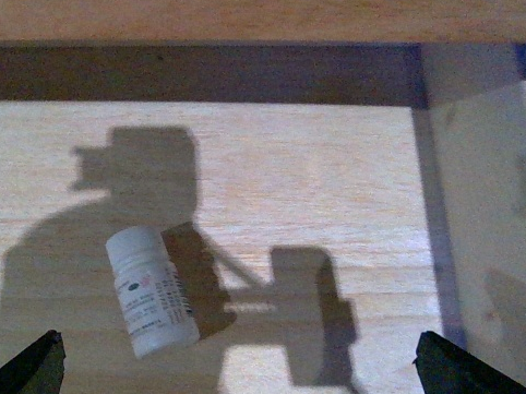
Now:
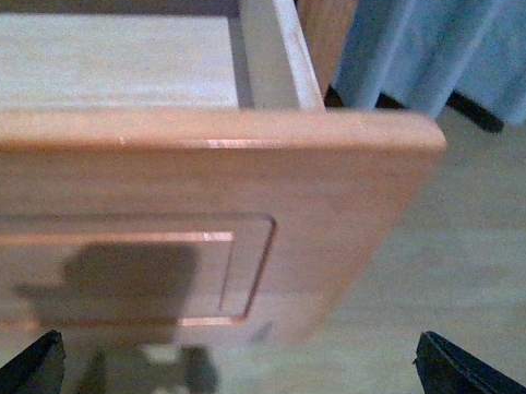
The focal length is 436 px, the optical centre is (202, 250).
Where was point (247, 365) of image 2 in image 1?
hidden
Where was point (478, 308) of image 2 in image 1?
out of view
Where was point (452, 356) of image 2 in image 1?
on the gripper
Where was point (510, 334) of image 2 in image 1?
out of view
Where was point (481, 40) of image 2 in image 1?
out of view
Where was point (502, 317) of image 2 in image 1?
out of view
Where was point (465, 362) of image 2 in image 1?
on the gripper
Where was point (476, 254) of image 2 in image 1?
out of view
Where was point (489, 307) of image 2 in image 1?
out of view
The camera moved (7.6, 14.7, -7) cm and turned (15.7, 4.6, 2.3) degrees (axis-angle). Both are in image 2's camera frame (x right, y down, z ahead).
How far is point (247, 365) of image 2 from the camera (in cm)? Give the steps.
Match in image 1: hidden, so can't triangulate
Depth ≈ 52.8 cm
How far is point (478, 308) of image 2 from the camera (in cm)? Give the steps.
Match in image 1: out of view, so can't triangulate
Depth ≈ 58.2 cm
